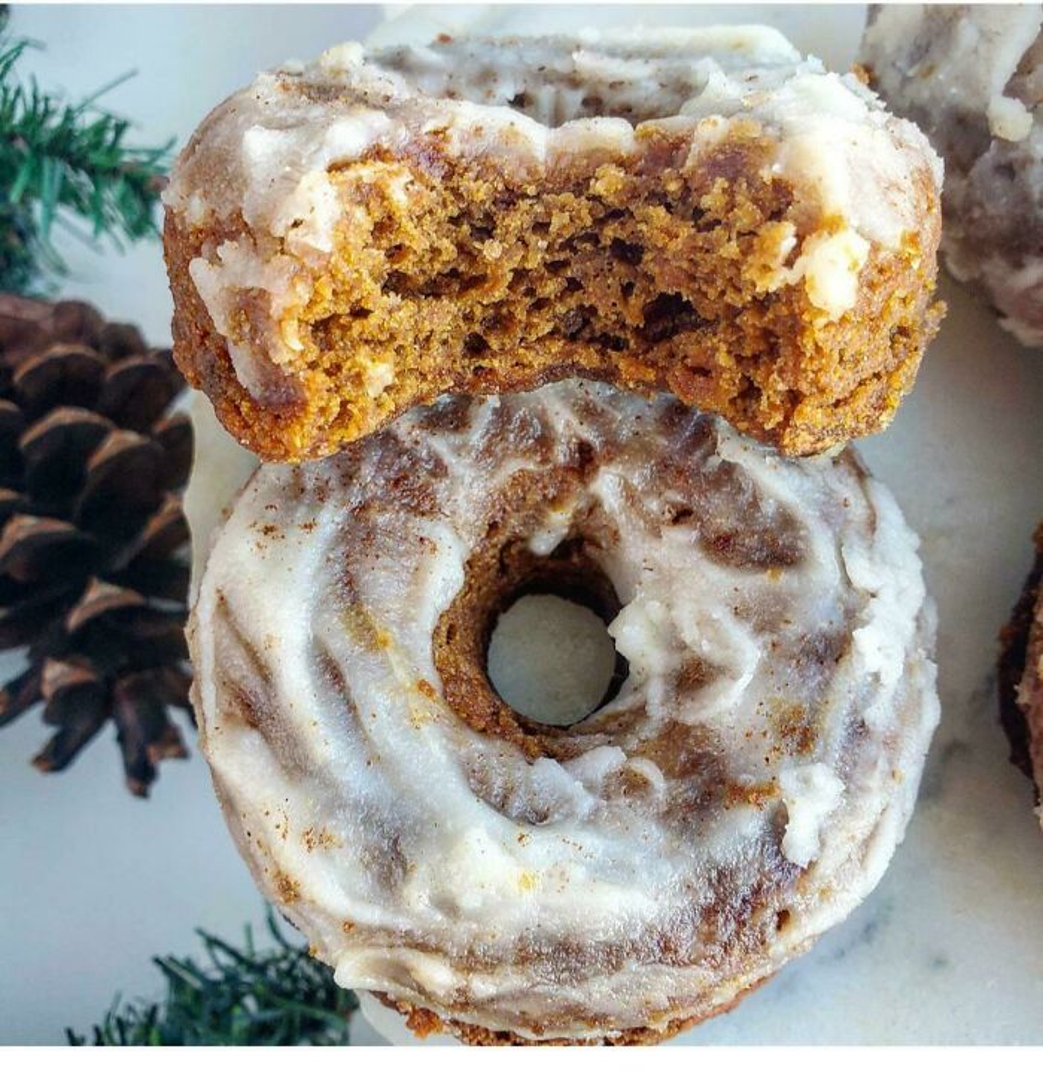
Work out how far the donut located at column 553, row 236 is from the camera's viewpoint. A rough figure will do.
Maybe 21 cm.
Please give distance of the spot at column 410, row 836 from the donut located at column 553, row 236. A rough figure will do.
Somewhere around 7 cm.
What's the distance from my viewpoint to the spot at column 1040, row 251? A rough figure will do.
That's 24 cm.
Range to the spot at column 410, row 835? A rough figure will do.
It's about 22 cm away.
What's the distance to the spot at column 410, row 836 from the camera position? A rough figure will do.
Around 22 cm.
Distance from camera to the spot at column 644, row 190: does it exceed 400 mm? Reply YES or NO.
NO
